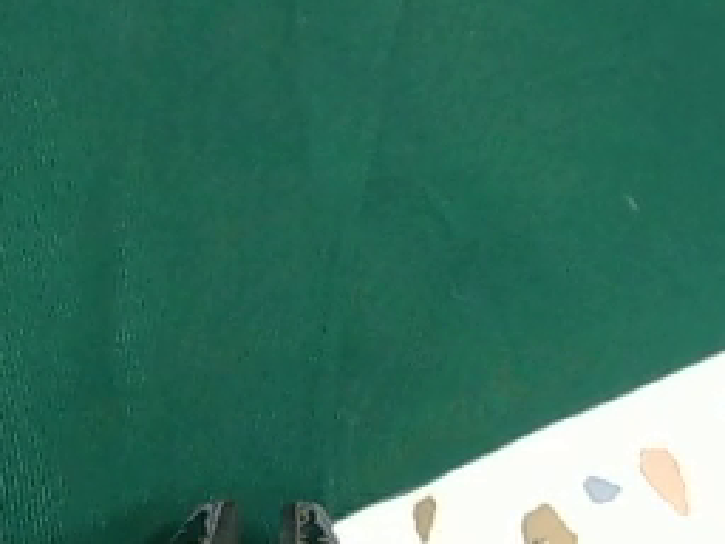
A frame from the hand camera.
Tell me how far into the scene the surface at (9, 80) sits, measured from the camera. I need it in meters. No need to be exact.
It's about 0.16 m away.
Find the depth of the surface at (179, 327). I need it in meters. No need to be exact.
Depth: 0.17 m.
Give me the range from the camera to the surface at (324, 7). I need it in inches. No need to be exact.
Close to 8 in.
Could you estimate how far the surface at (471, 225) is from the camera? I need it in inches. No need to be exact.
About 8 in from the camera.
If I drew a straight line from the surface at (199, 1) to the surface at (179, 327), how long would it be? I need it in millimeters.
I'd say 55 mm.
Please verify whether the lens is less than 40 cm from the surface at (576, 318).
Yes.
